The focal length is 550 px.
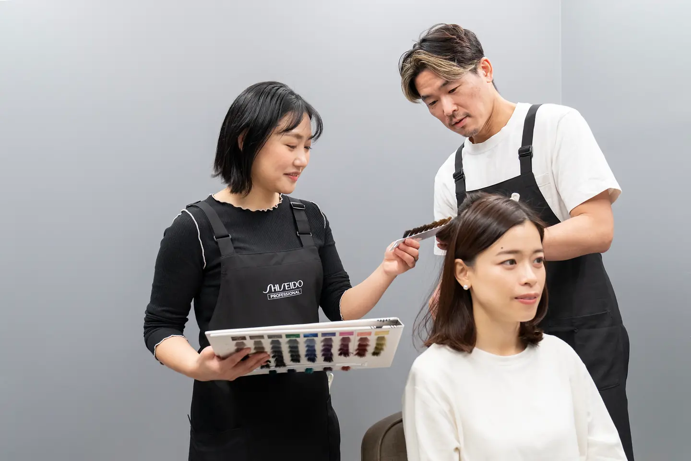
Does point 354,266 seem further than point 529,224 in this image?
Yes

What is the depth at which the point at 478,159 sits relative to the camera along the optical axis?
1.76 m

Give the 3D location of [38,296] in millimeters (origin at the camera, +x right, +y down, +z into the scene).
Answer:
(-1140, 243, 2055)

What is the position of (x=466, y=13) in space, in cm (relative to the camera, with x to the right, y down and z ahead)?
(55, -98, 249)

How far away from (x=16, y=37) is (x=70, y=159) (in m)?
0.48

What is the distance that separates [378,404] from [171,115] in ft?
4.79

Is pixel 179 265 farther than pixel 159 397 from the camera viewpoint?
No

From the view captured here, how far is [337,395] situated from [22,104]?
166cm

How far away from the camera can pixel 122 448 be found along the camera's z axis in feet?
6.98

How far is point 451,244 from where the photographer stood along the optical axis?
1.47 metres

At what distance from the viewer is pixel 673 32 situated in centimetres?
204

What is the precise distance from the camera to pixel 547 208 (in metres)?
1.62

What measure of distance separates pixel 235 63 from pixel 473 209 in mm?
1263

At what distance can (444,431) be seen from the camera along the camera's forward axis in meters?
1.29

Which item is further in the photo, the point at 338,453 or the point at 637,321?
the point at 637,321

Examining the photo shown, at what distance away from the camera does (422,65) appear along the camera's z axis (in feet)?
5.44

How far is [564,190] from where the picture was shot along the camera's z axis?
1.56 metres

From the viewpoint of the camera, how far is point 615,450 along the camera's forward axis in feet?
4.56

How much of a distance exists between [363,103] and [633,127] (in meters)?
1.10

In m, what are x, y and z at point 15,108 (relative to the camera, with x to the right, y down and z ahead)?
(-1.22, -0.45, 2.04)

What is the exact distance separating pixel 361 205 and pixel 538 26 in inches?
47.2
